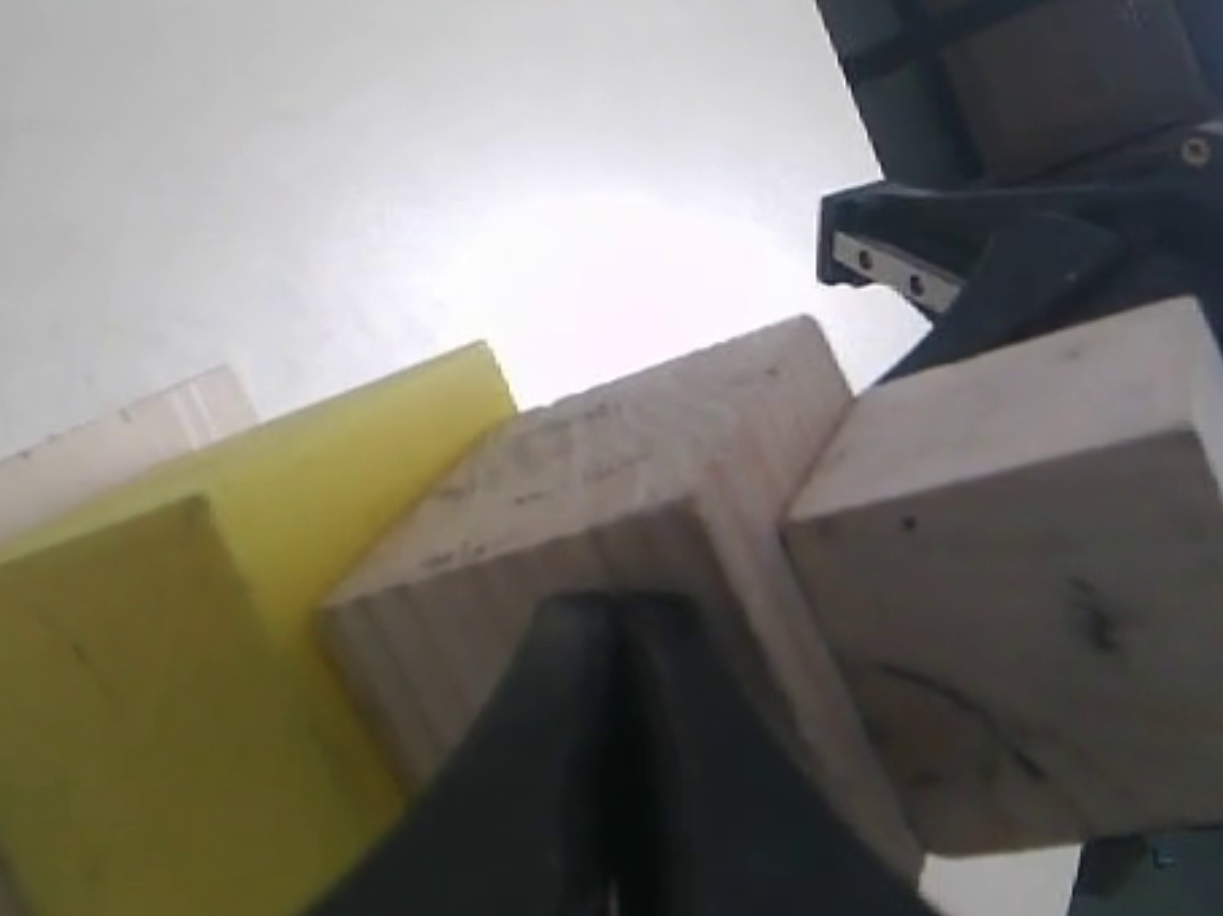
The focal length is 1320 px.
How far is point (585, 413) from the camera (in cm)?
16.4
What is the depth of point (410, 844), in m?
0.076
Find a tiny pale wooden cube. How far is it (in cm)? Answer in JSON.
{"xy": [1046, 559], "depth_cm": 11.7}
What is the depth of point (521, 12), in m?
0.535
